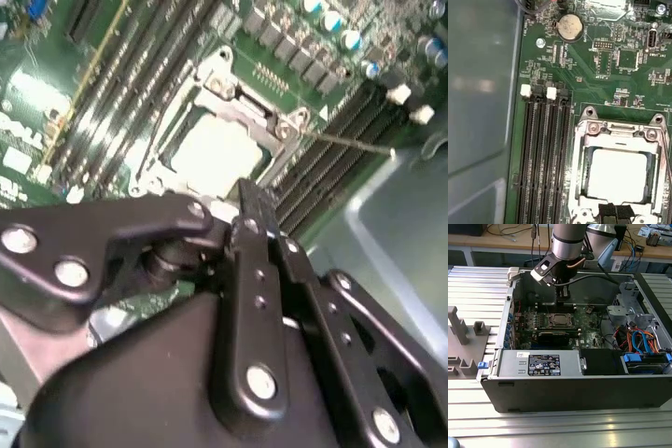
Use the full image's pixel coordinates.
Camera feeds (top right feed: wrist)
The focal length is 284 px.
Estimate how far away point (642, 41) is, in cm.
22.7
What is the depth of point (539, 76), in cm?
23.4
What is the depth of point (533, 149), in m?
0.235
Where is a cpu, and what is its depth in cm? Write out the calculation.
Pixel: (618, 173)
Edge pixels: (589, 173), (645, 180)
Size in the image = sqrt((645 - 589)^2 + (180 - 173)^2) = 56 px
Actual size ≈ 4.4 cm
Distance = focal length * actual size / size in the image = 284 * 4.4 / 56 = 22.3 cm
